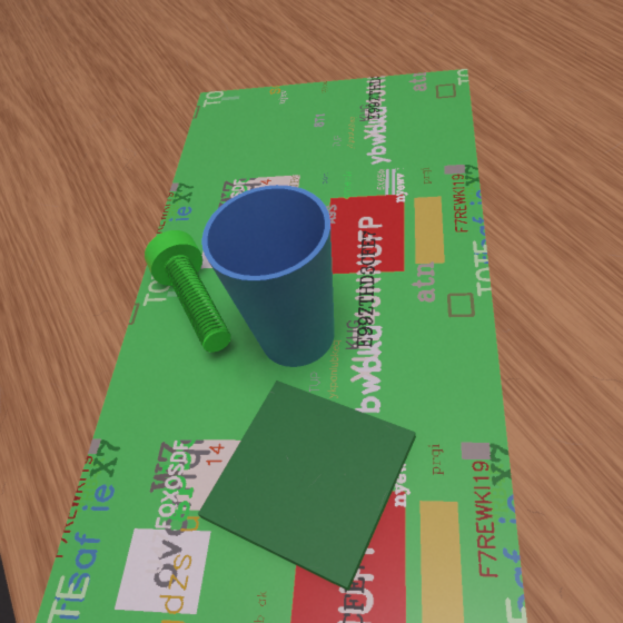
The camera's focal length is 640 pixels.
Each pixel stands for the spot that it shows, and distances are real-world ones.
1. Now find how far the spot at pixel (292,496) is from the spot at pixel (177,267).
About 0.180 m.
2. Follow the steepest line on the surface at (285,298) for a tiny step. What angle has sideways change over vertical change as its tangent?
About 6°.
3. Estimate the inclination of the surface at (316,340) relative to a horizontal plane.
About 84°.
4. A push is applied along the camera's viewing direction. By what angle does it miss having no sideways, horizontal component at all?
About 38°.
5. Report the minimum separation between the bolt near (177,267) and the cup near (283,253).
About 0.014 m.
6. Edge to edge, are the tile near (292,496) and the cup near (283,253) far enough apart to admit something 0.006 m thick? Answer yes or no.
Yes.
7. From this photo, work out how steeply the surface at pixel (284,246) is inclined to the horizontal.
About 84°.
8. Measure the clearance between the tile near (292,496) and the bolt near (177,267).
About 0.042 m.
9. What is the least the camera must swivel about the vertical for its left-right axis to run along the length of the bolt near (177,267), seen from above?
About 63°.
